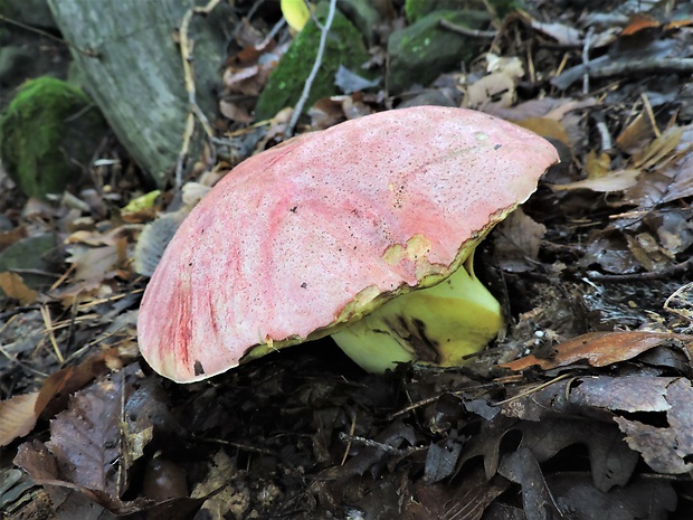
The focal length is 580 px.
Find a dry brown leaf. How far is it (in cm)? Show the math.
Location: (597, 349)
Opposite edges: (501, 365), (691, 338)
Apparent size = √((691 - 501)² + (365 - 338)²) = 192 px
Physical size ≈ 5.5 cm
Distance from the camera = focal length × physical size / apparent size = 580 × 5.5 / 192 = 16.6 cm
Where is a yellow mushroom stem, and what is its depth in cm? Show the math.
Location: (426, 324)
Opposite edges: (345, 351), (497, 302)
Apparent size = √((497 - 345)² + (351 - 302)²) = 160 px
Physical size ≈ 5.6 cm
Distance from the camera = focal length × physical size / apparent size = 580 × 5.6 / 160 = 20.3 cm
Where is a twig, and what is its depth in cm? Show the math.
Location: (379, 445)
Opposite edges: (340, 437), (427, 448)
Apparent size = √((427 - 340)² + (448 - 437)²) = 88 px
Physical size ≈ 2.9 cm
Distance from the camera = focal length × physical size / apparent size = 580 × 2.9 / 88 = 19.1 cm
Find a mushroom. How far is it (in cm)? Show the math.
Location: (345, 244)
Opposite edges: (138, 328), (557, 157)
Apparent size = √((557 - 138)² + (328 - 157)²) = 453 px
Physical size ≈ 13.6 cm
Distance from the camera = focal length × physical size / apparent size = 580 × 13.6 / 453 = 17.4 cm
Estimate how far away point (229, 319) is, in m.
0.167
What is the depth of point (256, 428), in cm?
22.4
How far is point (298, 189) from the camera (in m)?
0.176
